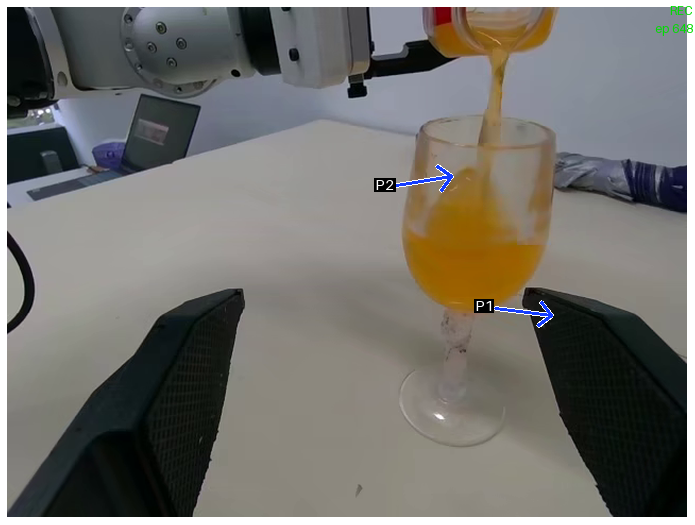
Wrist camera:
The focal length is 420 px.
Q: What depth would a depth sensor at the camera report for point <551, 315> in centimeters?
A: ~9.4 cm.
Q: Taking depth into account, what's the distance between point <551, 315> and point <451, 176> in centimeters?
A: ~10.2 cm.
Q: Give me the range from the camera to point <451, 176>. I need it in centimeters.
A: ~18.3 cm.
